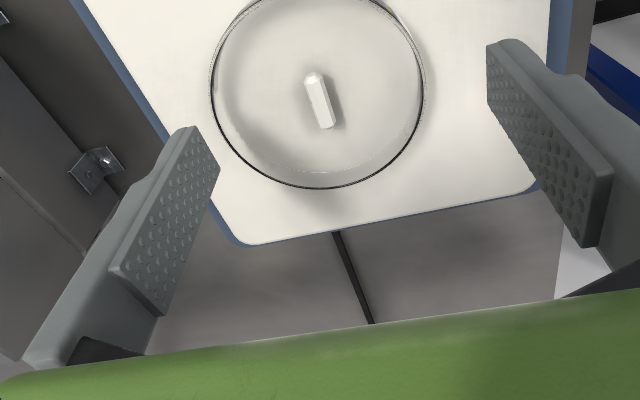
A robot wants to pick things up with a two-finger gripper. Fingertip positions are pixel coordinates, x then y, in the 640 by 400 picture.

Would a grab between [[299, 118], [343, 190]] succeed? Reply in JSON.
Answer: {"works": false, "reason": "slips"}

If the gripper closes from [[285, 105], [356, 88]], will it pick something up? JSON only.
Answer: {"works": true}

